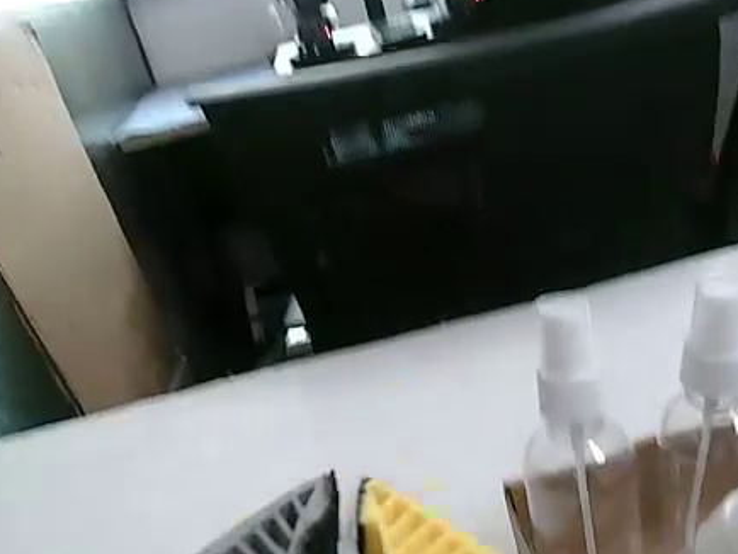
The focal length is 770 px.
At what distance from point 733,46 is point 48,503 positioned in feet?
2.187

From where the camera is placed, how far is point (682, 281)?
0.512m

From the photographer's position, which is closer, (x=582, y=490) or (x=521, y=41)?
(x=582, y=490)

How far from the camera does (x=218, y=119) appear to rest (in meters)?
0.678

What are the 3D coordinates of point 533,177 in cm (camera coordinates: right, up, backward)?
(15.7, 9.5, -73.7)

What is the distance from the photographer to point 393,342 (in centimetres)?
54.1

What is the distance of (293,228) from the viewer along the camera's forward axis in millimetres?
740

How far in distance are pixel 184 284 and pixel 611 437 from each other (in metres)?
1.463

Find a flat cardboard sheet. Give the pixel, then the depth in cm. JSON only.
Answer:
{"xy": [14, 211], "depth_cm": 107.5}

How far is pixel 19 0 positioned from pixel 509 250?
0.985m

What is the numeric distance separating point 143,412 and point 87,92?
105.6 centimetres

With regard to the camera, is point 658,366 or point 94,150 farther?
point 94,150

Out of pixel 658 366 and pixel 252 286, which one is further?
pixel 252 286

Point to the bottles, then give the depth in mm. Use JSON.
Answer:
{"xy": [716, 381], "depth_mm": 250}

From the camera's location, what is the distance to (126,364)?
1266 mm

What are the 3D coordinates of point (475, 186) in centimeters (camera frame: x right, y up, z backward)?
(10.1, 8.6, -73.4)

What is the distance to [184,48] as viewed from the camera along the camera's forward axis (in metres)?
2.088

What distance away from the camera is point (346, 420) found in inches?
18.60

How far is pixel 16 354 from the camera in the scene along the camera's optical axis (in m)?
1.036
